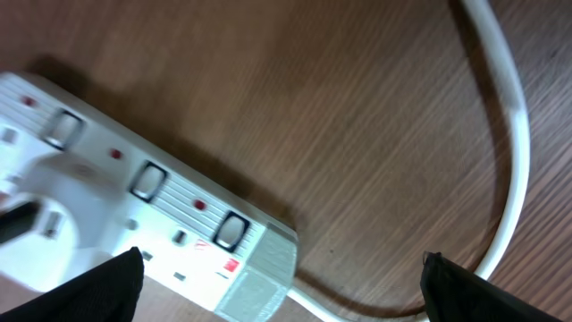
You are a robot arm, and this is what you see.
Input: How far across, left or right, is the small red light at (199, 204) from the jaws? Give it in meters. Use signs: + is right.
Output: -0.048
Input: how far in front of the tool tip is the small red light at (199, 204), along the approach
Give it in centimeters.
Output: 6.7
